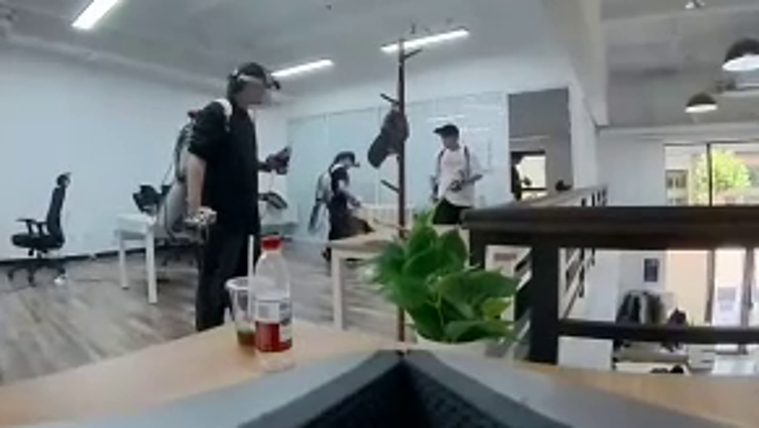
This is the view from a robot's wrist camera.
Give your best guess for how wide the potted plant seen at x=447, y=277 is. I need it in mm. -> 117mm
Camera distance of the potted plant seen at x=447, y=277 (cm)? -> 50.8cm
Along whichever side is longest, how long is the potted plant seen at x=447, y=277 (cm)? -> 20.4cm
